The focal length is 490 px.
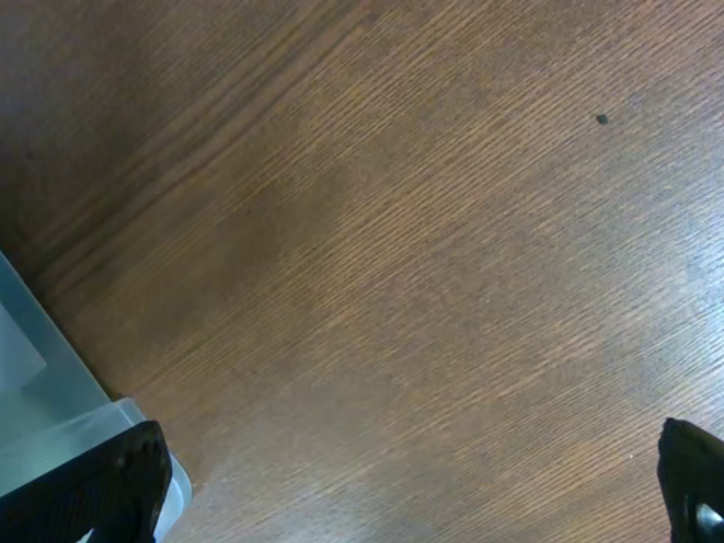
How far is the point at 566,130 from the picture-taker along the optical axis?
0.211 m

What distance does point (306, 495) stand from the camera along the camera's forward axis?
27.6 centimetres

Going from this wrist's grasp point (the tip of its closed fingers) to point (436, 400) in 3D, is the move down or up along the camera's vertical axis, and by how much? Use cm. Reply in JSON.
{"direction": "down", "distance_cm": 3.1}

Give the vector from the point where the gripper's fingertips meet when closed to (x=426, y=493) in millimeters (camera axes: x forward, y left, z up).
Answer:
(163, -27, -84)

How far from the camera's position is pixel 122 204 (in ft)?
0.900

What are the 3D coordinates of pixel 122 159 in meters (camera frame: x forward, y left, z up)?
(0.270, 0.126, 0.060)

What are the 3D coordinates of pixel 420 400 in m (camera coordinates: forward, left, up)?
(0.250, -0.030, -0.066)

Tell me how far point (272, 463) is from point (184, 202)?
0.493 feet

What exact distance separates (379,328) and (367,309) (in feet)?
0.036

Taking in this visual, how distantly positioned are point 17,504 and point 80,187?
249 millimetres

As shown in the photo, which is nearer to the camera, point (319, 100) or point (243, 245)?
point (319, 100)

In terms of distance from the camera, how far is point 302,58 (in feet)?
0.774

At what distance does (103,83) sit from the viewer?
26.5 centimetres

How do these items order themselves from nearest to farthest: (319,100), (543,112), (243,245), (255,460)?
(543,112) → (319,100) → (243,245) → (255,460)

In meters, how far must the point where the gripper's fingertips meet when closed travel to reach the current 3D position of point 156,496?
0.047

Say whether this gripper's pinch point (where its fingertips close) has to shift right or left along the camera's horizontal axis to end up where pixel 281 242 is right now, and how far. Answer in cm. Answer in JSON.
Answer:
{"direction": "left", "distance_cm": 4.8}

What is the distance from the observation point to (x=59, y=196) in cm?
28.4

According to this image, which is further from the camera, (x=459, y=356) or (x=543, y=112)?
(x=459, y=356)

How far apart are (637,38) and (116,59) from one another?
0.824 ft

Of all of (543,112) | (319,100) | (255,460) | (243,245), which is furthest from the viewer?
(255,460)

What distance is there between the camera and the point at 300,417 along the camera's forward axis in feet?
0.882

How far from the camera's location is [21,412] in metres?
0.293

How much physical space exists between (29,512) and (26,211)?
275 millimetres

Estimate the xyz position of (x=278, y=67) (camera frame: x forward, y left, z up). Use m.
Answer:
(0.240, 0.040, 0.099)

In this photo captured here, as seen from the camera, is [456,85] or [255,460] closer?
[456,85]

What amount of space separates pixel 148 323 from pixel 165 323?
10 mm

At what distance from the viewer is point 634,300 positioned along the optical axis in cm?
21.5
